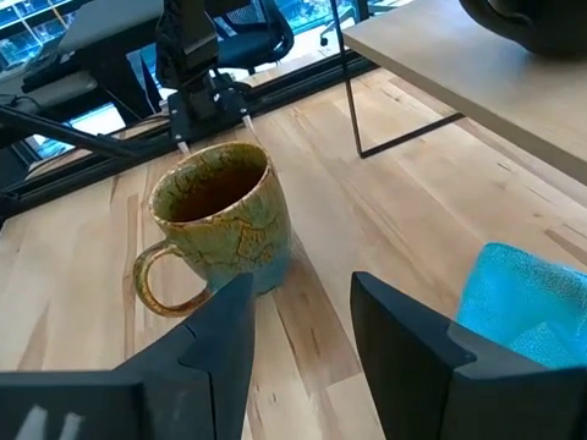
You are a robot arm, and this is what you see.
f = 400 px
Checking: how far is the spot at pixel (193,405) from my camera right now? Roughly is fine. 5 cm
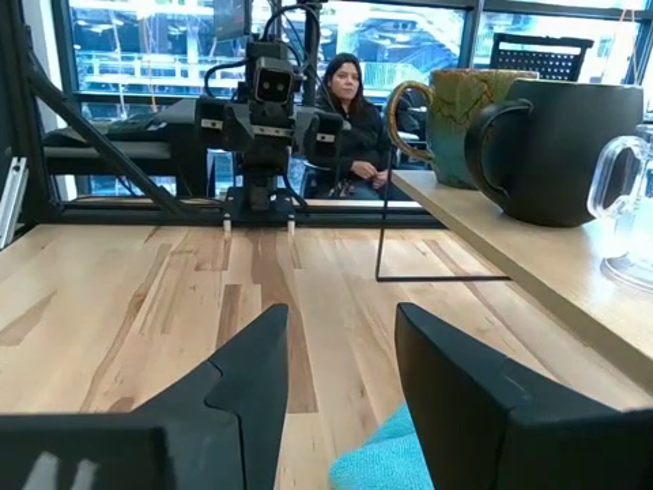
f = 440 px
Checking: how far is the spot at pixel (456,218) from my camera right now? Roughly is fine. 37 cm
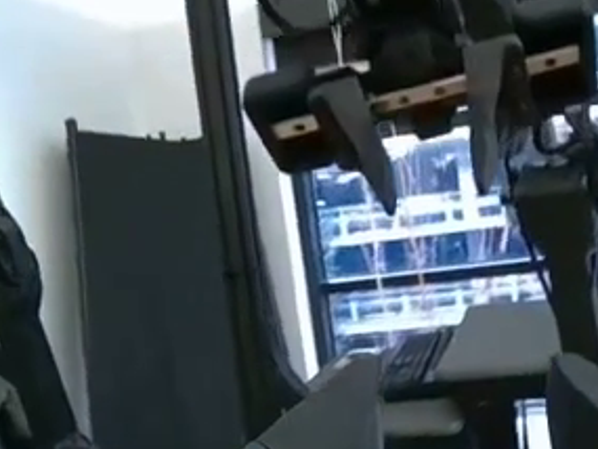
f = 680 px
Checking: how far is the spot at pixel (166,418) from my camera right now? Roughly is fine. 325 cm
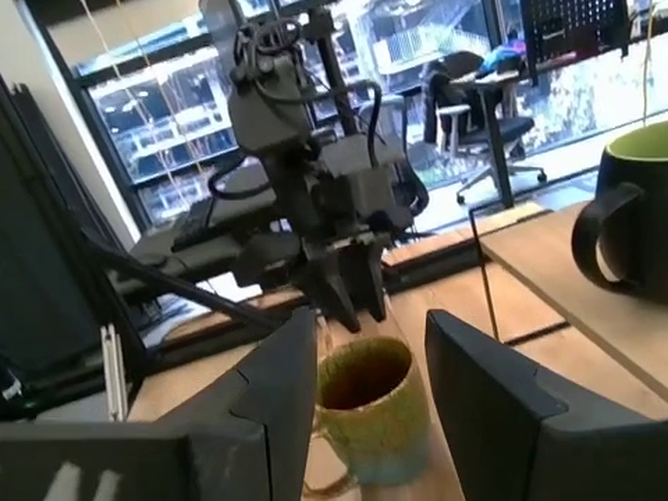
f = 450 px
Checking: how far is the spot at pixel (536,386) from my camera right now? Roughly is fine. 7 cm
